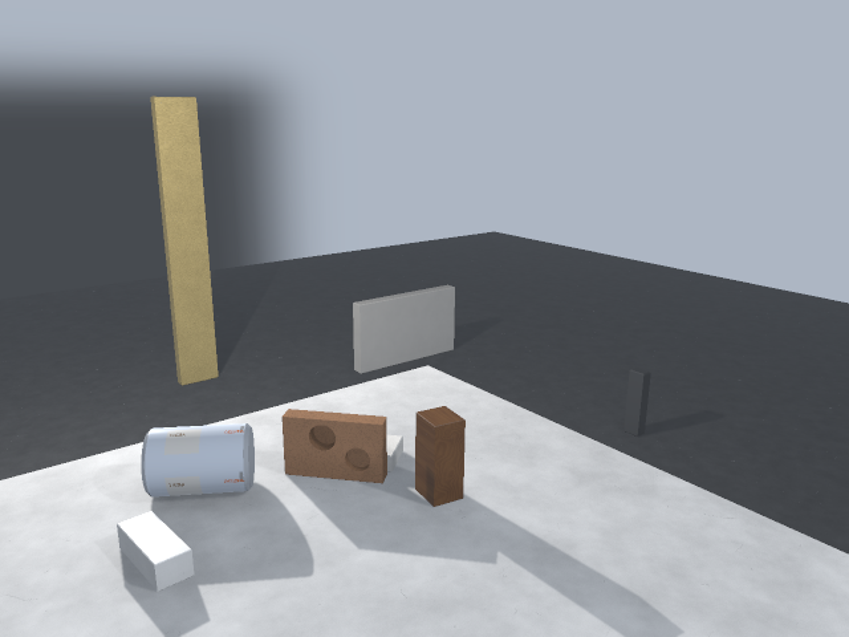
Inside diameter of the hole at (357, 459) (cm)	2.9 cm
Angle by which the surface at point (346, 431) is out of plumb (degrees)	0°
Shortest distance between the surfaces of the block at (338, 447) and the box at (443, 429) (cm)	3.9 cm
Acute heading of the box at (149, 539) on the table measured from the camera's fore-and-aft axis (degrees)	43°
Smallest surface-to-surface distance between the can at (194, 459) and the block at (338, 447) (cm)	3.4 cm
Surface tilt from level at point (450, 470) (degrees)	90°
